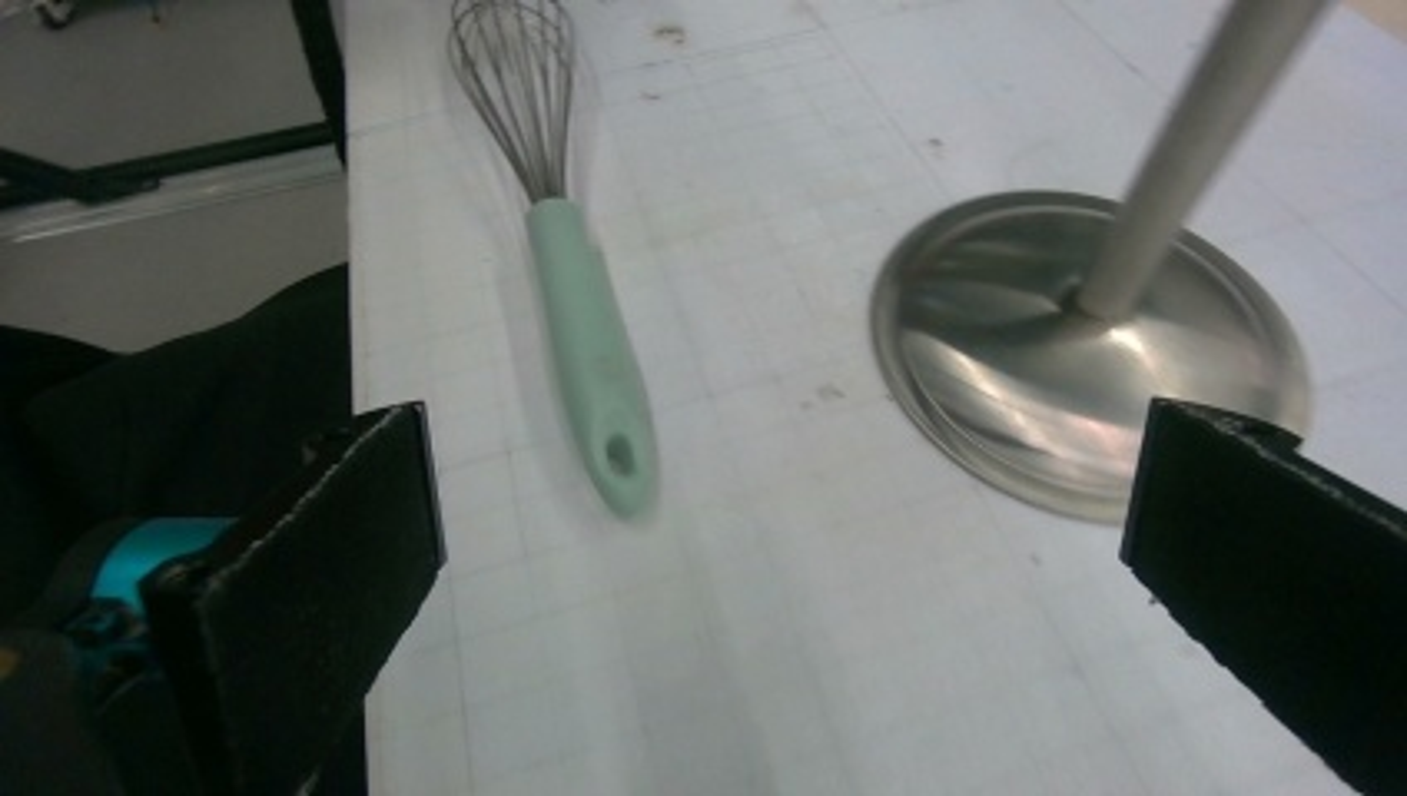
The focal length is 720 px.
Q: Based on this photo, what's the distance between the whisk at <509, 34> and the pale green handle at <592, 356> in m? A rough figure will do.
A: 0.25 m
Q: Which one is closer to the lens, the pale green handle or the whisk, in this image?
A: The pale green handle
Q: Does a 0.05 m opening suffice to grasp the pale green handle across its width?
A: Yes
